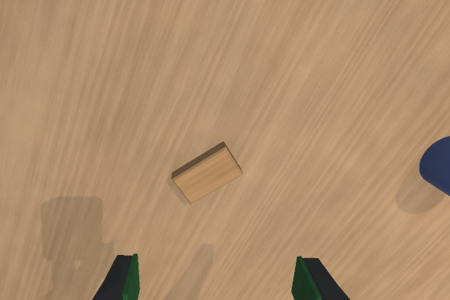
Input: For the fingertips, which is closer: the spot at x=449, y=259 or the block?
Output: closer: the block
